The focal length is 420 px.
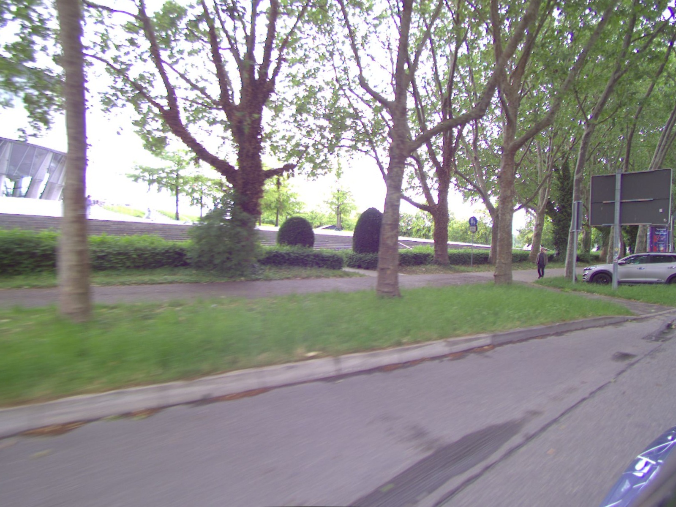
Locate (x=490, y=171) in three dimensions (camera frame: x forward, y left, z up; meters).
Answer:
(37.99, -13.46, 7.01)

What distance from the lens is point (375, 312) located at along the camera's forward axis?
7.63 meters

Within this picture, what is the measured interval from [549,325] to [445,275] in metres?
13.1

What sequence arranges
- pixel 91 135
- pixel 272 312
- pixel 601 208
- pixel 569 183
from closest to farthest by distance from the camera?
pixel 91 135, pixel 272 312, pixel 601 208, pixel 569 183

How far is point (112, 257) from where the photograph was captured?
13.1 m

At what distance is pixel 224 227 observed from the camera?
14058 millimetres

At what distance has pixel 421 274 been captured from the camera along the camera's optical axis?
804 inches

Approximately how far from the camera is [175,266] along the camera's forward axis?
1467cm

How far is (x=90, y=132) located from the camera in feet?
17.9

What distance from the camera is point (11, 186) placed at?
7483 centimetres

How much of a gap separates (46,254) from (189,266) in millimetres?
4428

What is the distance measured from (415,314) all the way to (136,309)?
4927mm

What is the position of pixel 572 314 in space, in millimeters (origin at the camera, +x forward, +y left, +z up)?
(8534, -4582, -1147)

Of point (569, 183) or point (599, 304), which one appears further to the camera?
point (569, 183)

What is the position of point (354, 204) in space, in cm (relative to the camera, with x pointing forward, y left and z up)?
(5931, -227, 661)

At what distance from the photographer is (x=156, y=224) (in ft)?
84.8

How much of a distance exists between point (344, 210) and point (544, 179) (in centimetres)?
3240

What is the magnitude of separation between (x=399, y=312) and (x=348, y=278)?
9.60 m

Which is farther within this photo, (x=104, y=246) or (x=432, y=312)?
(x=104, y=246)

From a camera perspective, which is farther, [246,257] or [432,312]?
[246,257]

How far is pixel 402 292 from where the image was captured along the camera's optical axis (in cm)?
1138

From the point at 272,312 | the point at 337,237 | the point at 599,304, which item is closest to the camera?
the point at 272,312

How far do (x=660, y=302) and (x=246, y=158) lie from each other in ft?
43.6
